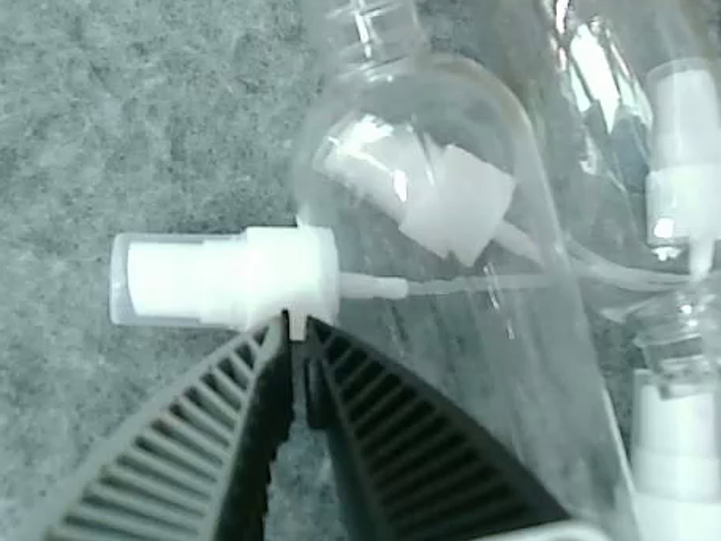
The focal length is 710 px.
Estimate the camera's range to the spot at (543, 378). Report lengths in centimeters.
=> It's about 15.7 centimeters away.
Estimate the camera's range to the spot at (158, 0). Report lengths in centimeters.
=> It's about 17.2 centimeters away.
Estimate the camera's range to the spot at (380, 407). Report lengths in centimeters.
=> It's about 10.6 centimeters away.
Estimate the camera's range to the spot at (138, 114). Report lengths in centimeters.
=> It's about 16.4 centimeters away.
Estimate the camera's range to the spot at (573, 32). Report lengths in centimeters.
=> It's about 15.7 centimeters away.
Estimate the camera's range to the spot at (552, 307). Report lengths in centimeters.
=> It's about 15.9 centimeters away.
